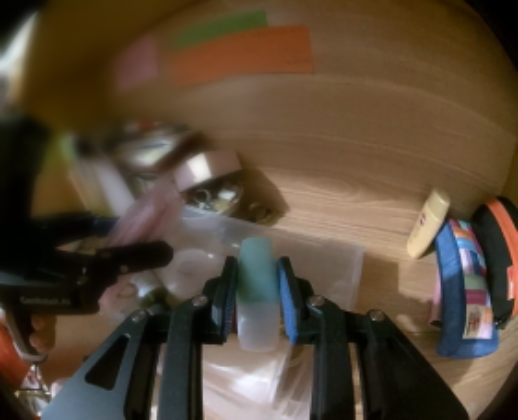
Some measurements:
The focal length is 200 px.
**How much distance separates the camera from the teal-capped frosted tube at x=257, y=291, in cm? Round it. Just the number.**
10

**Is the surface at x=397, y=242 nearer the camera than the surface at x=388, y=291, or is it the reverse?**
surface at x=388, y=291

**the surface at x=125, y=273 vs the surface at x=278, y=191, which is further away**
surface at x=278, y=191

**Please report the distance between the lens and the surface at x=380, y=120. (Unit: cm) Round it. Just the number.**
18

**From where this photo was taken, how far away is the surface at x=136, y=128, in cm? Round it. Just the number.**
29

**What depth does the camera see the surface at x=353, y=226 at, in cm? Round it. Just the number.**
28

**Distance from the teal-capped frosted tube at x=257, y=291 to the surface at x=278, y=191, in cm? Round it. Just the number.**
22

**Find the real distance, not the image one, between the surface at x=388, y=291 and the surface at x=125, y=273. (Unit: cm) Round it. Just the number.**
26

